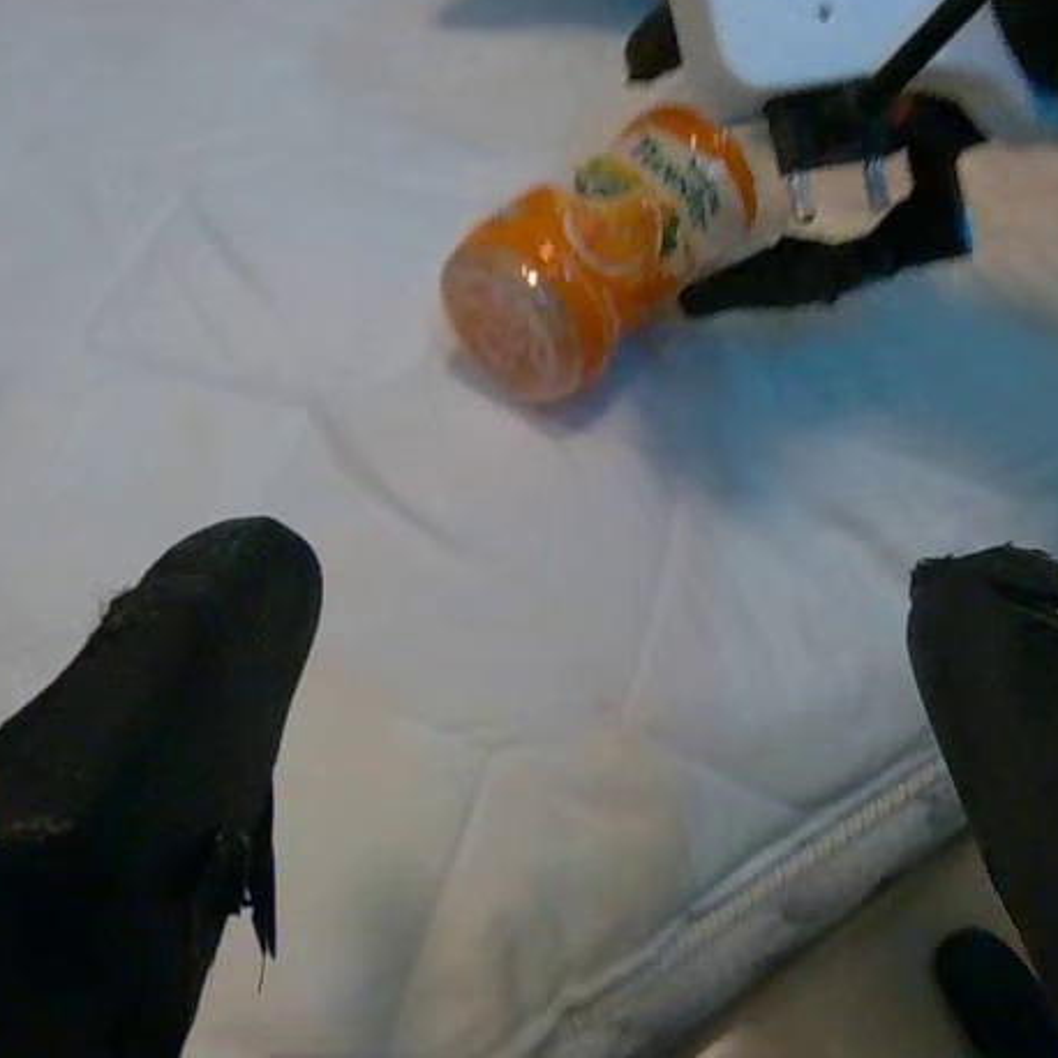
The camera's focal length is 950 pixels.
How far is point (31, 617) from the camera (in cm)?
27.6
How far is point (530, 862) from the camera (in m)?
0.248
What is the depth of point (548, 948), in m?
0.246
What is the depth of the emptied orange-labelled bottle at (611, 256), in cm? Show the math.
True size ≈ 4.7 cm
Opposite edges: (546, 187), (657, 304)
Size in the image = √((657 - 546)² + (304 - 187)²) = 161 px
Distance = focal length · true size / size in the image = 950 · 4.7 / 161 = 27.7 cm
